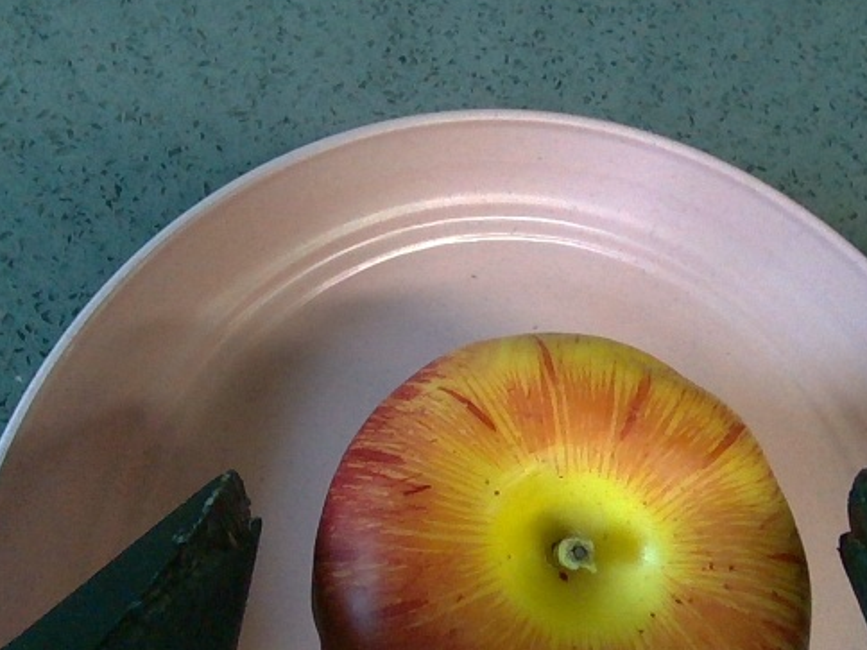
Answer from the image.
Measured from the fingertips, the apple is 1.9cm away.
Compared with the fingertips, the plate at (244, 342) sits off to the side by 5.5cm left.
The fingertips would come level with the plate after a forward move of 4.8cm.
